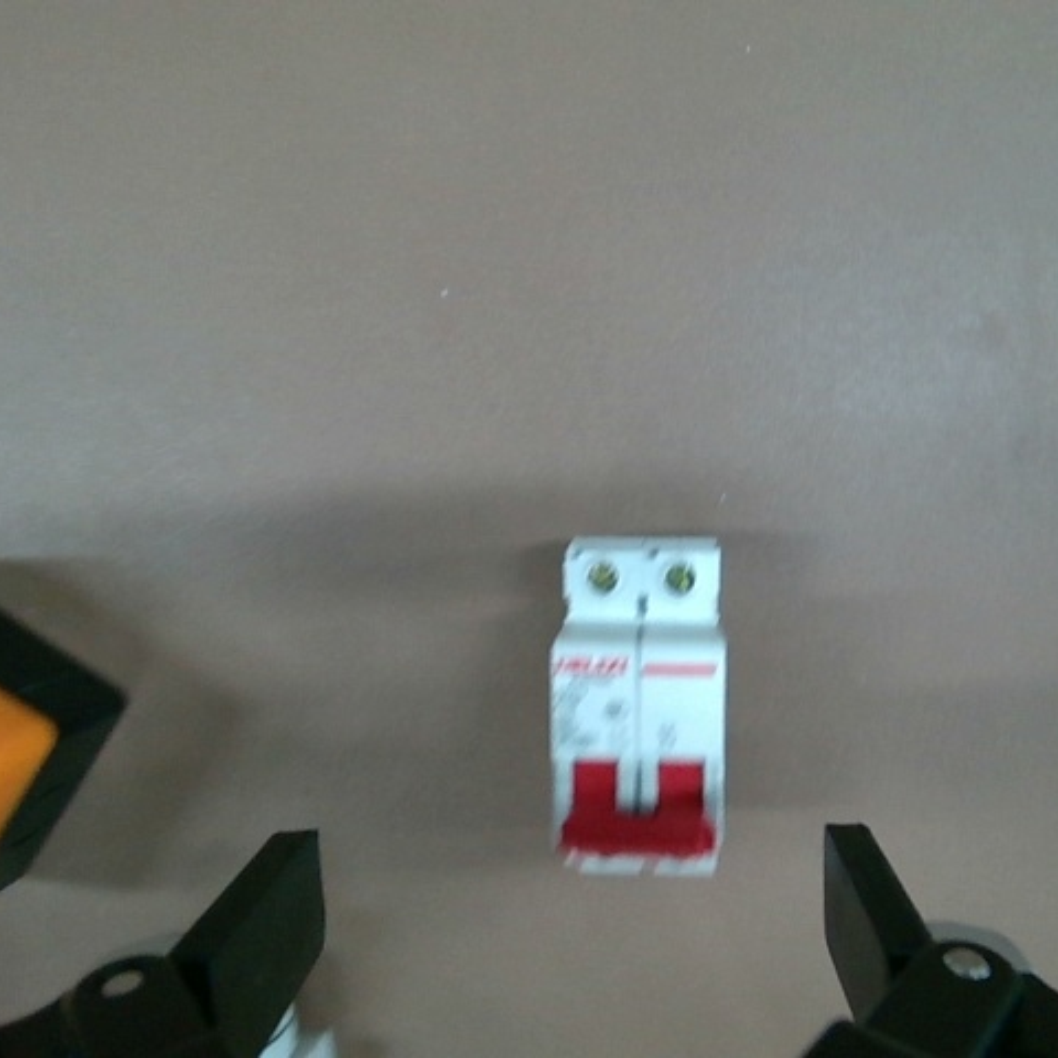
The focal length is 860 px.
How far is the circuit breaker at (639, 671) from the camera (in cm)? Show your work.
True span: about 7.4 cm
Opposite edges: (639, 538), (639, 871)
Span in the image = 871 - 538 = 333 px
Distance from the camera = focal length * true span / span in the image = 860 * 7.4 / 333 = 19.1 cm
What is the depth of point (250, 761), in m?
0.25
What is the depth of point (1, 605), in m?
0.25
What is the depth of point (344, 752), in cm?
25.0
